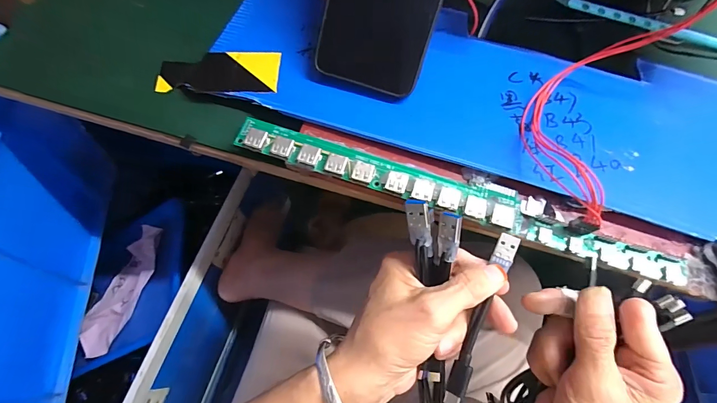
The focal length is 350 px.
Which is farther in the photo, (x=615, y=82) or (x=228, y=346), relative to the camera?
(x=228, y=346)

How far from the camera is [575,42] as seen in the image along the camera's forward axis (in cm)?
31.0

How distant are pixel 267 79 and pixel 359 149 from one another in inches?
3.61

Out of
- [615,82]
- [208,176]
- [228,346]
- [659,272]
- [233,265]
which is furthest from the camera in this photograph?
[208,176]

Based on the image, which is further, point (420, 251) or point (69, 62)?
point (69, 62)

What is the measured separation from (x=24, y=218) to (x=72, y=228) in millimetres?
73

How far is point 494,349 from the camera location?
1.118ft

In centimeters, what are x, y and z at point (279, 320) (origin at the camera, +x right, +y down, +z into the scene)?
(-10.9, 16.3, 48.0)

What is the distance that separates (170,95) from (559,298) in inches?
12.35

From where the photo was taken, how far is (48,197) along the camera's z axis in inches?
15.44

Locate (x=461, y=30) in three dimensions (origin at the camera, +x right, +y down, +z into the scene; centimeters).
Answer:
(8.6, -14.3, 29.2)

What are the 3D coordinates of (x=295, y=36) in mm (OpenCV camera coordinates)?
(-52, -136, 288)

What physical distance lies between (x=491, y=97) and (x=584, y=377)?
0.192 metres

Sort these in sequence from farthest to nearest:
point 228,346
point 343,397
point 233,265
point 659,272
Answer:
point 228,346 → point 233,265 → point 659,272 → point 343,397

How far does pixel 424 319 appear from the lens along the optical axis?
7.42 inches

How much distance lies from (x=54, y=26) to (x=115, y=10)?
0.049 m

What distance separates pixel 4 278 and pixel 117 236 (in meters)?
0.309

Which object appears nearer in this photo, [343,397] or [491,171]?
[343,397]

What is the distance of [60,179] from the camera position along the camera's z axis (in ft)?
1.324

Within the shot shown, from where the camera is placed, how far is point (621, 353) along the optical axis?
20.2cm

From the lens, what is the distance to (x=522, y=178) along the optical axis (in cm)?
23.6

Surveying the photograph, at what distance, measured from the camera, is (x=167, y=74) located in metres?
0.284

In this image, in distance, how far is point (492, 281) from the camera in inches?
8.07
